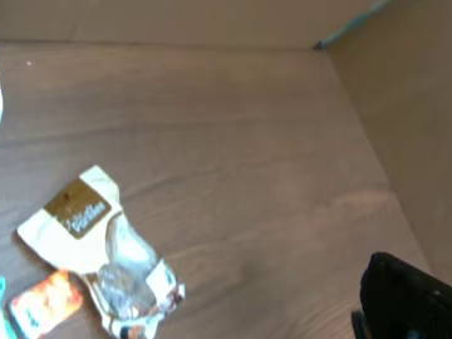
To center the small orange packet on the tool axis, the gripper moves 0.14 m left and 0.33 m down.
